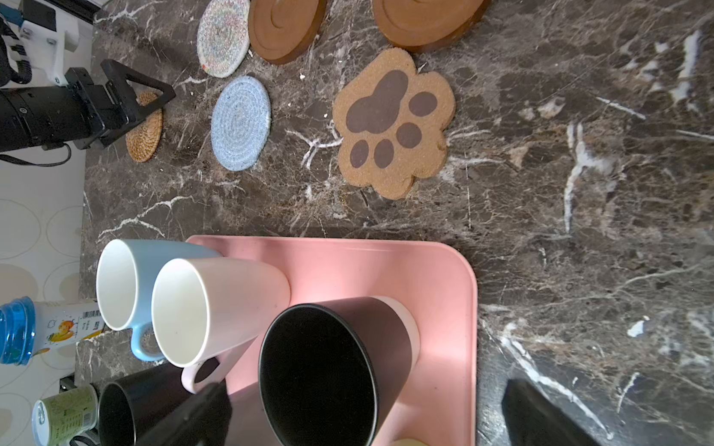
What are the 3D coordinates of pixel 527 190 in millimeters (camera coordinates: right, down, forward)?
(125, -22, 208)

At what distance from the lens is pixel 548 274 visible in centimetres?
19.8

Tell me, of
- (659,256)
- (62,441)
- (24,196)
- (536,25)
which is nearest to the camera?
(659,256)

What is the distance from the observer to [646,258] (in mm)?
173

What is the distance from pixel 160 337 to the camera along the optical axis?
24.9 centimetres

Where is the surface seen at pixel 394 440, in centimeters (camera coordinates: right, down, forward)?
(3.3, 17.6, 24.2)

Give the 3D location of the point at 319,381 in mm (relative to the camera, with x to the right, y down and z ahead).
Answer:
(-29, 115, 222)

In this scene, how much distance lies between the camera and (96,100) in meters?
0.352

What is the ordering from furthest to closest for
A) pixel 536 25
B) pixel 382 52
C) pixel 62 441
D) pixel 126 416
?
pixel 62 441 → pixel 126 416 → pixel 382 52 → pixel 536 25

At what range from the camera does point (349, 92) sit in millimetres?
285

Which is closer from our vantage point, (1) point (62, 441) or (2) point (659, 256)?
(2) point (659, 256)

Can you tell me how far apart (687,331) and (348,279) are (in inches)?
9.15

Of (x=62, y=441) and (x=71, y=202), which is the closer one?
(x=62, y=441)

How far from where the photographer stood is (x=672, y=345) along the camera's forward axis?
164 millimetres

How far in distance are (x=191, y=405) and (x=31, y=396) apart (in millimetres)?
831

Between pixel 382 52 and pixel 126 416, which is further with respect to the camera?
pixel 126 416

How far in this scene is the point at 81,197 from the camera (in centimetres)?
64.7

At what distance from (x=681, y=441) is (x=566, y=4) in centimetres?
27.3

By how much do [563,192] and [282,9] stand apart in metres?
0.340

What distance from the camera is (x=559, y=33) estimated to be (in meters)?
0.204

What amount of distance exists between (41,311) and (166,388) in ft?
1.043

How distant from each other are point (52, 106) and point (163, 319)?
10.80 inches

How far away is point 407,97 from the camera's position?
0.831 ft
